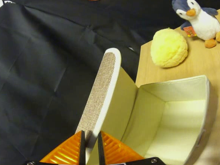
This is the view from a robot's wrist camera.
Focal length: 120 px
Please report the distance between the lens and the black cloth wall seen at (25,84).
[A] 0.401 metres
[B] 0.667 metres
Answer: [B]
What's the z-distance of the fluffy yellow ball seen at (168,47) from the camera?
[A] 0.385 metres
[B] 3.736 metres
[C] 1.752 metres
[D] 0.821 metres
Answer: [A]
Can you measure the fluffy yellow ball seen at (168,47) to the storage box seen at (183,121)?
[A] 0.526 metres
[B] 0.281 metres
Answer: [B]
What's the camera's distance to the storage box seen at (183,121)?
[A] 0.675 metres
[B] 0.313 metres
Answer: [B]
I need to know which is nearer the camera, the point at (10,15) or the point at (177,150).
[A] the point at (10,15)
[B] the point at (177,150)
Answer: [B]
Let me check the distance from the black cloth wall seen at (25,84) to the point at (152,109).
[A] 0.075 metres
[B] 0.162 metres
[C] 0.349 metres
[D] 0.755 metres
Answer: [D]
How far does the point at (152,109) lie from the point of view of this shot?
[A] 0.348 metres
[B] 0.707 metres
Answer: [A]
